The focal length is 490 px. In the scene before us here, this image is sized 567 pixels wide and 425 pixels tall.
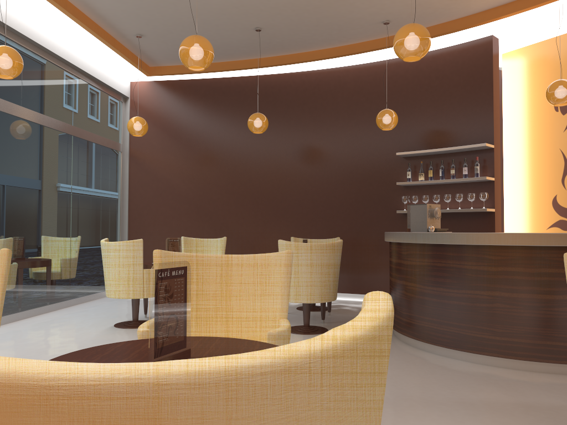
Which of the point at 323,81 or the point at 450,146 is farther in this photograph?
the point at 323,81

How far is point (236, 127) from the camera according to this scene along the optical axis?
856 centimetres

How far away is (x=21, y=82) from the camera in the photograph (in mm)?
6091

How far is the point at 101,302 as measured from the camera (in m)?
7.49

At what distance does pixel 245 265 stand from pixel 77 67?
5.89m

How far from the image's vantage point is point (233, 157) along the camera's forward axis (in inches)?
336

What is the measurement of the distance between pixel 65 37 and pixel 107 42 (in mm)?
560

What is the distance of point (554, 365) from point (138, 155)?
7228 millimetres

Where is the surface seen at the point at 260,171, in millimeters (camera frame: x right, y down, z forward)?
(-395, -699, 8431)

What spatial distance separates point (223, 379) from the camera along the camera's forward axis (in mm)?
500

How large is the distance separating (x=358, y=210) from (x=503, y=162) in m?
2.59

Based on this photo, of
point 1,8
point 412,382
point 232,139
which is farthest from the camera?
point 232,139

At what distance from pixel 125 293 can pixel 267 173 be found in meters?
3.65

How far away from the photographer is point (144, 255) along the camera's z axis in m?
8.74

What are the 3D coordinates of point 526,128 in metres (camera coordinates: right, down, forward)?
(3.52, -1.22, 7.10)

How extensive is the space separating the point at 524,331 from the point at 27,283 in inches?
222

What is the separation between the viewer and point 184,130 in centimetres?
873

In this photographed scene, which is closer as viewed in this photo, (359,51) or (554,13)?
(554,13)

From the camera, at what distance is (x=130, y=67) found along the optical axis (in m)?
8.33

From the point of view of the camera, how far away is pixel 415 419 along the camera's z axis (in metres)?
2.90

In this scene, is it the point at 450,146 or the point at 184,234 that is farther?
the point at 184,234

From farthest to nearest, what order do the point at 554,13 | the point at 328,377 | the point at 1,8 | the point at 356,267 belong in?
the point at 356,267
the point at 554,13
the point at 1,8
the point at 328,377

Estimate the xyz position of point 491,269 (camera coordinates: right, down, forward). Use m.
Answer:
(1.71, 0.47, 4.04)
